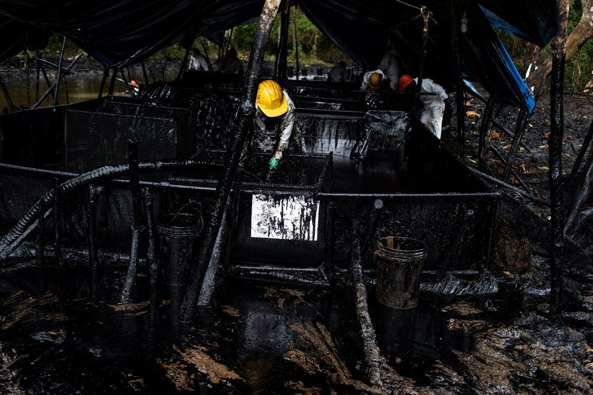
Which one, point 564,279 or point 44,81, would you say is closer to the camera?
point 564,279

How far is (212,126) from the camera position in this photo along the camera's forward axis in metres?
10.8

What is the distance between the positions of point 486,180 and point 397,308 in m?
3.38

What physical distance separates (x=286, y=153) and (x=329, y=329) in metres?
2.83

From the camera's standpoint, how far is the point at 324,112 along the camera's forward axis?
10352 mm

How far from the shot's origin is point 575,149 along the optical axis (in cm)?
1301

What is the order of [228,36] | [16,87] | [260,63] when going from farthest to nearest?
[228,36], [16,87], [260,63]

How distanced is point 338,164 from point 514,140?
10.6 ft

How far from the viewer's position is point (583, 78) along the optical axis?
1891 cm

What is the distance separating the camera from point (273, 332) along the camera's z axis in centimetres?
462

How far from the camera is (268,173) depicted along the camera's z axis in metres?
6.38

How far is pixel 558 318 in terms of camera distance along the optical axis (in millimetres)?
4945

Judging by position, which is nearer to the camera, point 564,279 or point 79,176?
point 79,176

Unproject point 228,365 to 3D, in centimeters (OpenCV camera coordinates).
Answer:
(-58, 146, 404)

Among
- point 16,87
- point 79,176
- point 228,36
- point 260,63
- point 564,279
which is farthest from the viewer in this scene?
point 228,36

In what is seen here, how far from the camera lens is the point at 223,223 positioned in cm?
523

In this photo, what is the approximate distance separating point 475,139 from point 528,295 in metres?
11.0

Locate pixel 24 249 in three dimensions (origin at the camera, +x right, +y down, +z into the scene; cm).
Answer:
(-340, 64, 584)

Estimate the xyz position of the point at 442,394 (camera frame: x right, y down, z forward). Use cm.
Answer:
(118, 160, 378)

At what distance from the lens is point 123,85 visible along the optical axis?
26.3 meters

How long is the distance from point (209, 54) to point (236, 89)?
84.4 feet

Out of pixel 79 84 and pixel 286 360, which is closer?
pixel 286 360

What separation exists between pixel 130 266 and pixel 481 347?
370 cm
